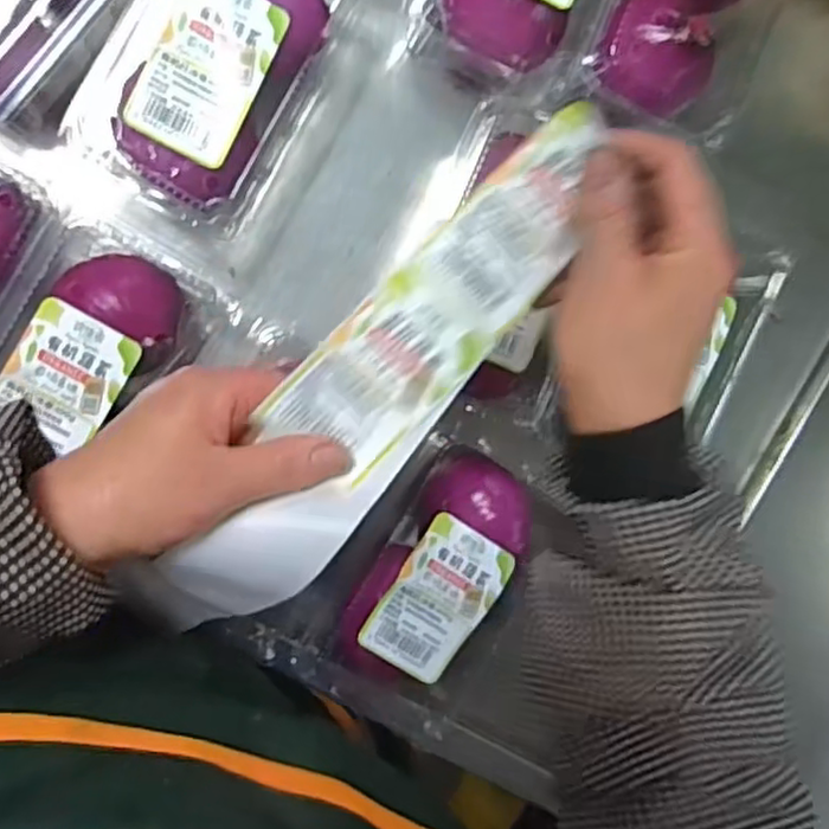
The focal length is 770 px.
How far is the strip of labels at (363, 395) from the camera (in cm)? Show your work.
Opposite edges: (600, 114), (176, 626)
True size ≈ 28.2 cm
Size in the image = √((600 - 176)² + (626 - 114)²) = 665 px
Distance = focal length × true size / size in the image = 770 × 28.2 / 665 = 32.7 cm
